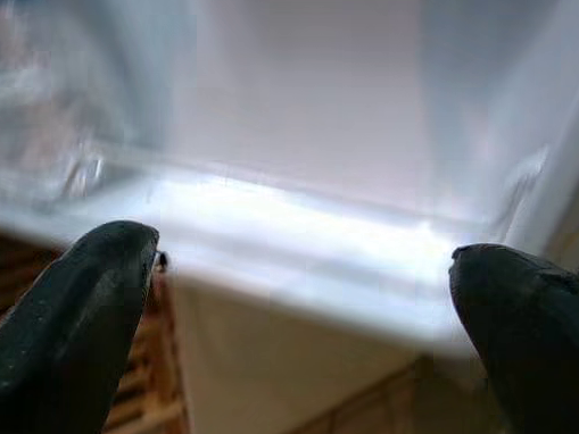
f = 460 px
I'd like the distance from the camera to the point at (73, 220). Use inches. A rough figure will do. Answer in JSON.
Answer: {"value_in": 8}
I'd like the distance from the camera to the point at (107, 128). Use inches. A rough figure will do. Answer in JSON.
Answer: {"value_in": 9}
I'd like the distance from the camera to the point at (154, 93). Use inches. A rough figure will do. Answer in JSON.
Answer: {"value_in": 8}
